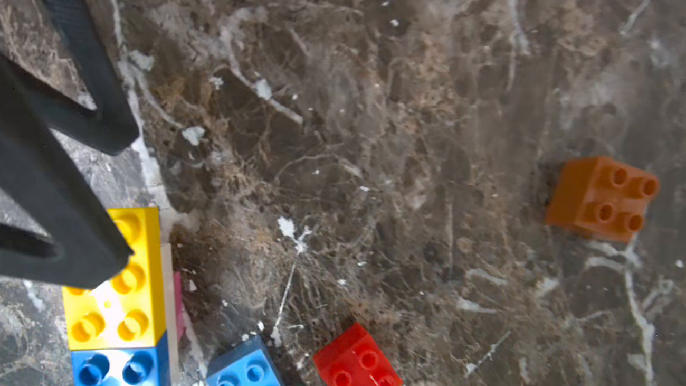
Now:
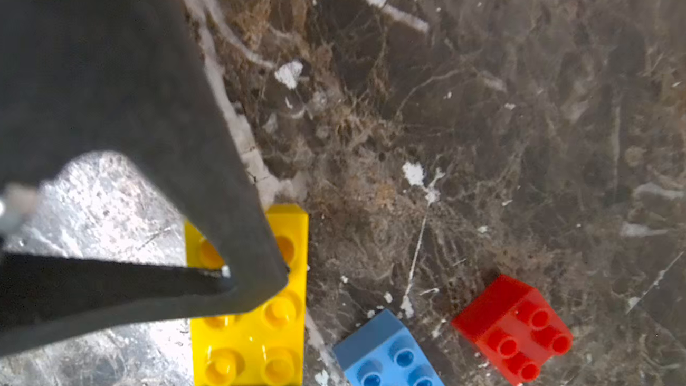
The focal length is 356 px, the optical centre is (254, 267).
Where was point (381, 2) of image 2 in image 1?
[267, 97]
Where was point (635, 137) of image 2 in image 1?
[465, 230]
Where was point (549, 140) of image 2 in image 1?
[396, 220]
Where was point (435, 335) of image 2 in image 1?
[299, 366]
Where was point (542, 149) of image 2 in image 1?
[390, 226]
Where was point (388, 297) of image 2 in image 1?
[260, 325]
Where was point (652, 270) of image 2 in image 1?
[485, 342]
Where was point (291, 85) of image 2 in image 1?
[194, 142]
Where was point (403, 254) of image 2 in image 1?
[275, 291]
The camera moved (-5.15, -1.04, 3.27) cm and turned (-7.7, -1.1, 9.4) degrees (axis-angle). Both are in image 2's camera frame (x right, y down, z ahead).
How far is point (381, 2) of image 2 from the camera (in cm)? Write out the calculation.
Match in image 1: (267, 97)
Lens distortion: small, but non-square pixels can throw off triangulation
Depth ≈ 13.0 cm
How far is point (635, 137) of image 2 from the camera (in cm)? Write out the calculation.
Match in image 1: (465, 230)
Lens distortion: small, but non-square pixels can throw off triangulation
Depth ≈ 15.0 cm
